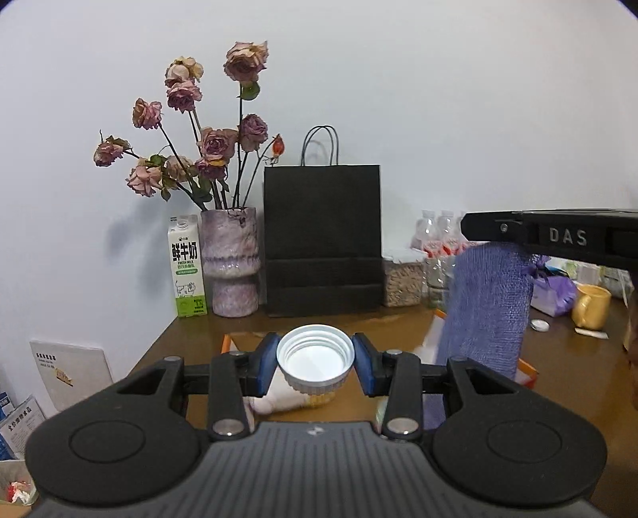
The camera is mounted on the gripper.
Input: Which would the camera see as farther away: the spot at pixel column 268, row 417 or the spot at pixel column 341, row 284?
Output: spot at pixel column 341, row 284
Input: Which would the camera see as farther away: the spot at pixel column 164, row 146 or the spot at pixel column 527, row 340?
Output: spot at pixel column 164, row 146
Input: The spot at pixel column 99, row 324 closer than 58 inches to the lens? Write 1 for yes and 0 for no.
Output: 1
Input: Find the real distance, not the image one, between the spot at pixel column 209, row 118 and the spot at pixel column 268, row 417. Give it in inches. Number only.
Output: 27.1
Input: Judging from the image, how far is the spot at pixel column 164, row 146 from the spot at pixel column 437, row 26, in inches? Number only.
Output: 34.7
